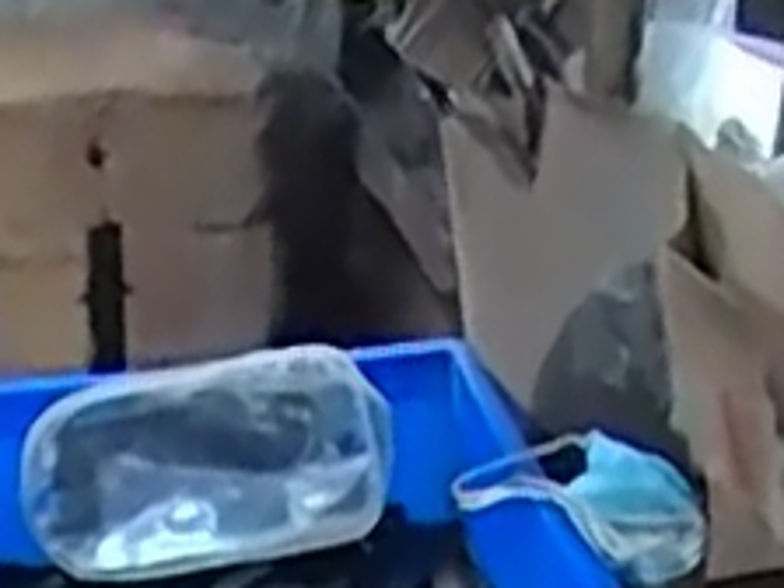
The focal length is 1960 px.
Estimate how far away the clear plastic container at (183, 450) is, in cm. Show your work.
Endpoints: (19, 498), (390, 436)
Physical size ≈ 20.3 cm
Apparent size = √((390 − 19)² + (498 − 436)²) = 376 px
Depth = focal length × physical size ÷ apparent size = 1960 × 20.3 ÷ 376 = 105.8 cm
